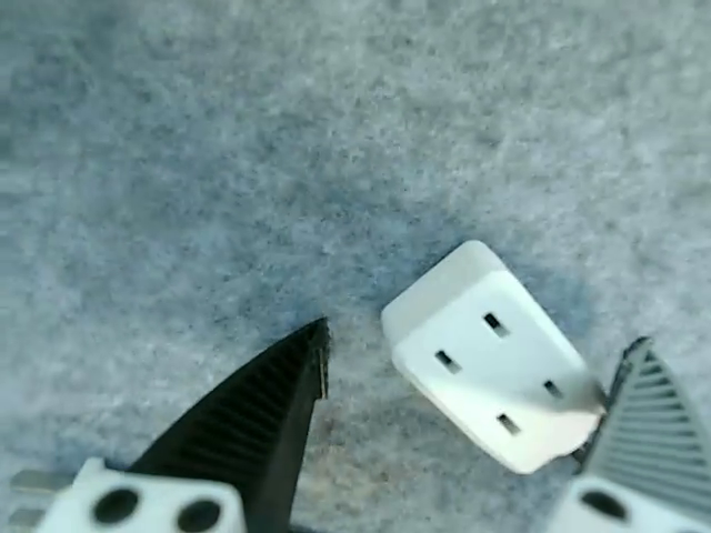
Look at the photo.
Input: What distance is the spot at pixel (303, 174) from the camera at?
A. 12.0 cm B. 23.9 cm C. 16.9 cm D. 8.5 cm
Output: A. 12.0 cm
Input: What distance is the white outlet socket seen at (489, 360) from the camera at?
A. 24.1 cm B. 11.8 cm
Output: B. 11.8 cm
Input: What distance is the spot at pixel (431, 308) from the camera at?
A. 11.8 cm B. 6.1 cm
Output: A. 11.8 cm
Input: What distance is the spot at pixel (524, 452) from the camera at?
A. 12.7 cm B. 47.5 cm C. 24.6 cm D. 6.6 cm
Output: A. 12.7 cm
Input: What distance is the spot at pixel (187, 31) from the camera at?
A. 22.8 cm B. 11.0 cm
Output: B. 11.0 cm
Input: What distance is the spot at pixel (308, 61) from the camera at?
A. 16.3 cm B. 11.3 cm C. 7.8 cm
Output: B. 11.3 cm
